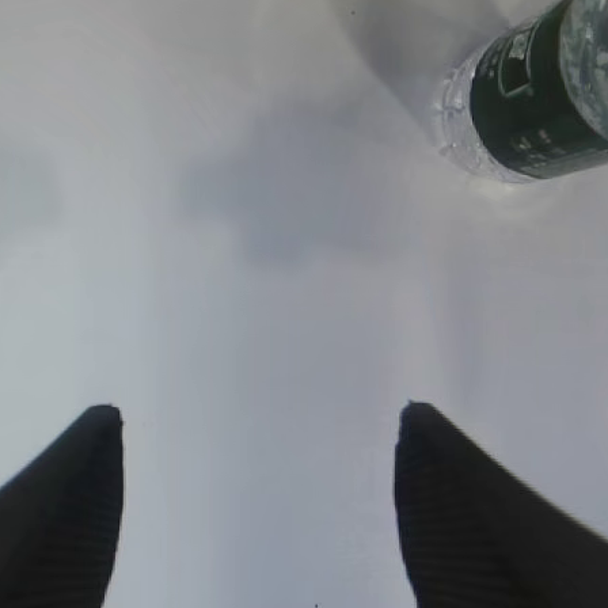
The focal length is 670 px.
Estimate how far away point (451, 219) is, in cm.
27.0
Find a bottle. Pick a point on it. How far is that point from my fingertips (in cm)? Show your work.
Where the fingertips would meet: at (261, 452), depth ≈ 12.0 cm
Bottle: at (576, 91), depth ≈ 19.0 cm
Ahead = object depth - fingertip depth = 19.0 - 12.0 = 7.0 cm
Right of the fingertips ≈ 9.0 cm
Down from the fingertips ≈ -8.4 cm
Distance = √(ahead² + right² + down²) = √(7.0² + 9.0² + (-8.4)²) = 14.2 cm
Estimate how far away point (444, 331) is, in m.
0.27
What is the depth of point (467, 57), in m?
0.27
